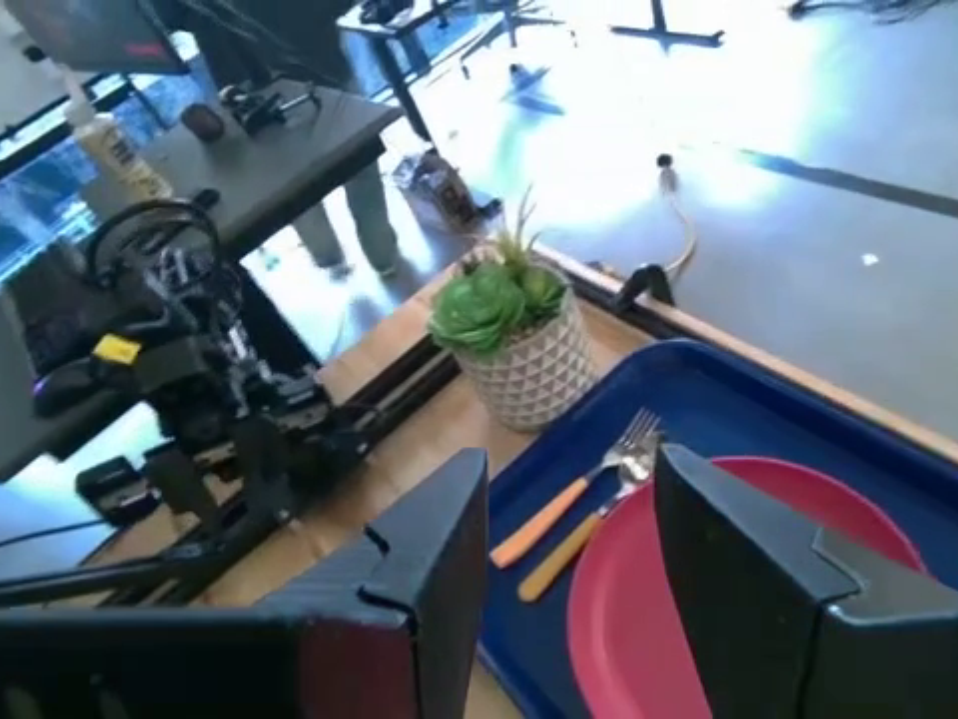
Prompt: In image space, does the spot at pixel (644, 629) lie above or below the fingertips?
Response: below

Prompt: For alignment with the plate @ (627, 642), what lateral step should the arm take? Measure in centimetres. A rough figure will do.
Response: 7 centimetres right

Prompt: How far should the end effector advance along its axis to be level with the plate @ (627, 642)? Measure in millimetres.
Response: approximately 290 millimetres

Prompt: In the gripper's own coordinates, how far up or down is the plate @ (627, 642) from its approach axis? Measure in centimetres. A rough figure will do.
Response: 32 centimetres down

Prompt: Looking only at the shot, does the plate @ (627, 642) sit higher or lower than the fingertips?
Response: lower

